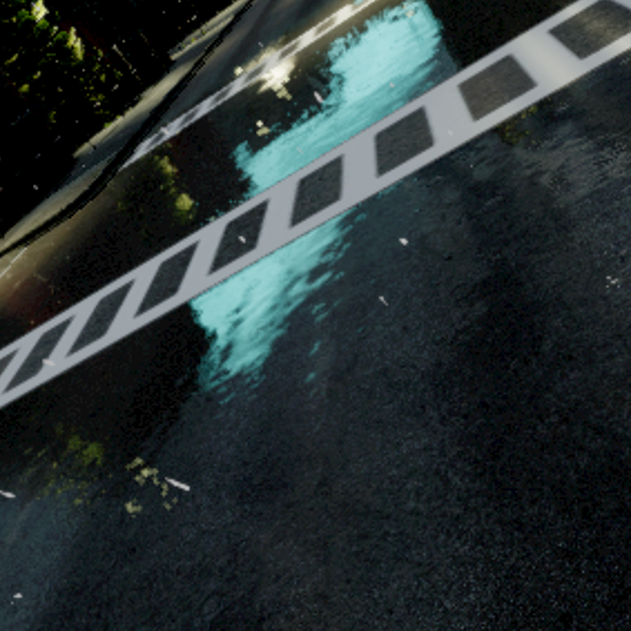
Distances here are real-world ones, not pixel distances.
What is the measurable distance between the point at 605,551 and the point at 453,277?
3.26 metres

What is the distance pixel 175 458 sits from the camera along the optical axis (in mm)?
6636

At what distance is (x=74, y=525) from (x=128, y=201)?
44.4 ft

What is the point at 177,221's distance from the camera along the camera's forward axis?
14053 millimetres

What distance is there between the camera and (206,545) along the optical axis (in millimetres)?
5298

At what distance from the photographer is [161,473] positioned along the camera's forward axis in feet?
21.5

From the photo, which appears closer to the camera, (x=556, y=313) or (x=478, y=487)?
(x=478, y=487)

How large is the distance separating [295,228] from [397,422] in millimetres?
5088

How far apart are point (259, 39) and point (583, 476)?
31.8m

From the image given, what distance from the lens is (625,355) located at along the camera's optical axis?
4.35 m

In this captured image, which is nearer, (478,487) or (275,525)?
(478,487)

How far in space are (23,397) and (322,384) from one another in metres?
6.50

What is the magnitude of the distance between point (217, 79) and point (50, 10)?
1842 centimetres

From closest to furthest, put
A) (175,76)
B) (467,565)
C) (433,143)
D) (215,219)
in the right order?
1. (467,565)
2. (433,143)
3. (215,219)
4. (175,76)

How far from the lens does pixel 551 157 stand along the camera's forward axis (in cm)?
703

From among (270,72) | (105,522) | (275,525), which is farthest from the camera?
(270,72)

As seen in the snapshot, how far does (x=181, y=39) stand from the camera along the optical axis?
7735 centimetres

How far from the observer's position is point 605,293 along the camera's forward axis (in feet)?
16.2

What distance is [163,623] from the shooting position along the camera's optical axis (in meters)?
4.87

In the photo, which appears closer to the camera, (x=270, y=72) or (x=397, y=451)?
(x=397, y=451)

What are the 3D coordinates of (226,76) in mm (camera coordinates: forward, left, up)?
(28474, 3447, 9288)

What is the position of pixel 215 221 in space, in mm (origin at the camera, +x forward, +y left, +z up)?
(12421, 1710, 1596)

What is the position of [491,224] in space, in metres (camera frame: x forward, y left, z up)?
(6.66, -1.65, 0.85)
